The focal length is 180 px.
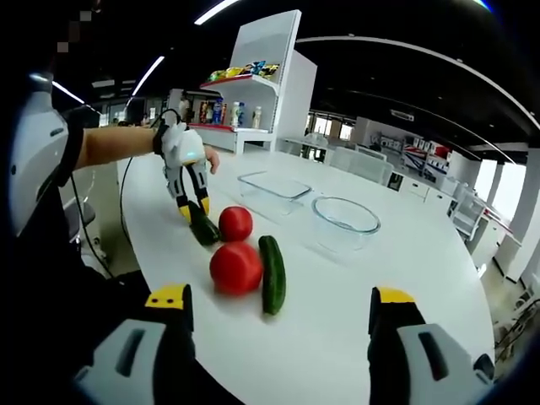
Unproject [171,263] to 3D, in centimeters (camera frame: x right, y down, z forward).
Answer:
(-18.4, 10.3, 24.8)

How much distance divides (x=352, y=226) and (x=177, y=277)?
0.414 m

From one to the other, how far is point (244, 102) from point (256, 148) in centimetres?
42.3

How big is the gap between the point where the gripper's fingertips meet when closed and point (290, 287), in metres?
0.150

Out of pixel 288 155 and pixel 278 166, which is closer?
pixel 278 166

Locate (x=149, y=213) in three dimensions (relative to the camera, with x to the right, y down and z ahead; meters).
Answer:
(-0.331, 0.026, 0.362)

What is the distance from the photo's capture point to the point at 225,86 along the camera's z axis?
3.846 ft

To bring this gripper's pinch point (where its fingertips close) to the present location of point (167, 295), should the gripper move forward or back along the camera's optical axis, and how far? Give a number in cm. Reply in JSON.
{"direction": "back", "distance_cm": 5.1}

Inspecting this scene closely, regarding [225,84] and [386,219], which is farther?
[225,84]

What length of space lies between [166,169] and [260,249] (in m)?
0.243

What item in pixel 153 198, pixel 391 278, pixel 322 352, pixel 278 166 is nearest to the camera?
pixel 322 352

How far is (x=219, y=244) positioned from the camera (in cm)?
32.1

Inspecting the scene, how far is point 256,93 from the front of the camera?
1.226 meters

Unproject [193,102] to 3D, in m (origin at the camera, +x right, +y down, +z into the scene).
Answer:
(-3.450, -3.992, 5.638)

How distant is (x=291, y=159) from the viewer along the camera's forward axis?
1.170 m

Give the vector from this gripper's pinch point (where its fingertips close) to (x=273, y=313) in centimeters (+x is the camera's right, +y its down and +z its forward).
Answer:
(-2.0, 8.5, 6.7)

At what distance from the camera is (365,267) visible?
12.39 inches

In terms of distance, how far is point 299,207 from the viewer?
1.713ft

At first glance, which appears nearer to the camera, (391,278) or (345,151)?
(391,278)

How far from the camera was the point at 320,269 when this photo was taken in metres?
0.301

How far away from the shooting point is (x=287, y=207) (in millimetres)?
507

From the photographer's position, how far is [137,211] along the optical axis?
0.353 meters

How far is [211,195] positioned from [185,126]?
0.271m

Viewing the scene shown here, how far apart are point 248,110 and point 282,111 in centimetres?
173.6

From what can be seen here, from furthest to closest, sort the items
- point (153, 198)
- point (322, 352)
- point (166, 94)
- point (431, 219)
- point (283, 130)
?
point (166, 94) → point (283, 130) → point (431, 219) → point (153, 198) → point (322, 352)

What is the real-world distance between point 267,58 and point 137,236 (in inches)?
60.43

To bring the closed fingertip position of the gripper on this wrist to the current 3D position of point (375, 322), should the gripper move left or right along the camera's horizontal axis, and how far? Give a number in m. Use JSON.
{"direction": "right", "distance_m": 0.038}
